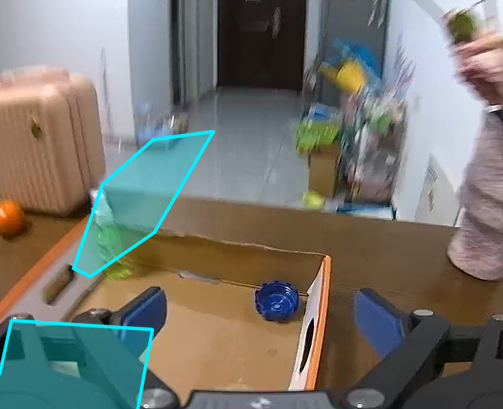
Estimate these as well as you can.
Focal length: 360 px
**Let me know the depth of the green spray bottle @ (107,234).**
0.42 metres

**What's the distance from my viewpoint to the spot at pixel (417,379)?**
0.06 metres

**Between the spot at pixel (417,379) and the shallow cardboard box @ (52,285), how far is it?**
0.43 metres

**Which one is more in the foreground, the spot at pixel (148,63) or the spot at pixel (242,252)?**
the spot at pixel (242,252)

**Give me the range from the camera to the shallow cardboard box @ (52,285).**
0.38 metres

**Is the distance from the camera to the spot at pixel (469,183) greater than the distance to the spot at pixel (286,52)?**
no

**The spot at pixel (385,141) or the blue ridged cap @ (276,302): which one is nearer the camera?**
the blue ridged cap @ (276,302)

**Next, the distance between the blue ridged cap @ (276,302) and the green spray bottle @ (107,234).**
0.22 metres

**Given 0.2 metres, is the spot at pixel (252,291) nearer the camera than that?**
no

